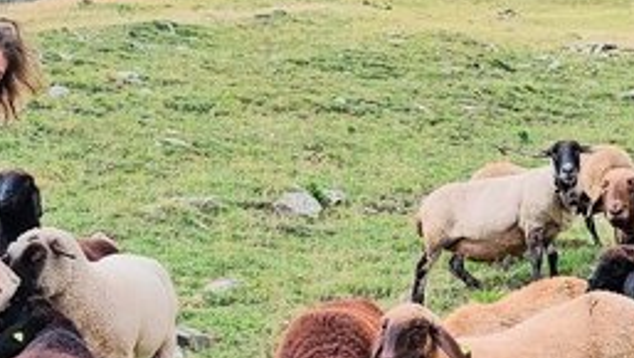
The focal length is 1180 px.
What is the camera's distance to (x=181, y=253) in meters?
14.5

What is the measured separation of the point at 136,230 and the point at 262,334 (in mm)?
3961

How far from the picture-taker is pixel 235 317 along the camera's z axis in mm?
12268

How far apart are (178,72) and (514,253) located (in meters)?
13.3

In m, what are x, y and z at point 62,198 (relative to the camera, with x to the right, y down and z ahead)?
(-3.52, 0.28, 16.50)

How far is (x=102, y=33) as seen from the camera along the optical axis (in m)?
29.3

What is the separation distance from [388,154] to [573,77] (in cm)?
1055

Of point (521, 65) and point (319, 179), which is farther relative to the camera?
point (521, 65)

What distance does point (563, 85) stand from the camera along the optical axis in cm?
2898

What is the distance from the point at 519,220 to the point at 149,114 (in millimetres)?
9757

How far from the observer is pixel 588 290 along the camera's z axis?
983 cm

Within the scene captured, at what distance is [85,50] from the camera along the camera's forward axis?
27082 millimetres

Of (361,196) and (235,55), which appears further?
(235,55)

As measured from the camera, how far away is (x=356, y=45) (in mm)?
31747

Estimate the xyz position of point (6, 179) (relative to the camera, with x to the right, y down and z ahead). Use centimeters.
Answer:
(-242, 0, 928)

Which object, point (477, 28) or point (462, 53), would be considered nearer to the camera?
point (462, 53)

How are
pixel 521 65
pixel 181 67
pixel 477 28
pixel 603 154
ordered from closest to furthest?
pixel 603 154 < pixel 181 67 < pixel 521 65 < pixel 477 28

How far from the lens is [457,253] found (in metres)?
14.7

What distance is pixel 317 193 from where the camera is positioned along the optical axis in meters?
17.9

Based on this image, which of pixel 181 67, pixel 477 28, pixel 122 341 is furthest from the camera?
pixel 477 28

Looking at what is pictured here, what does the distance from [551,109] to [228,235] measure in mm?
12680

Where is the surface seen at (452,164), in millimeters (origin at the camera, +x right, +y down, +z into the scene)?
(2389, -254, 20914)

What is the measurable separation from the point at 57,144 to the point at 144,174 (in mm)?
1871
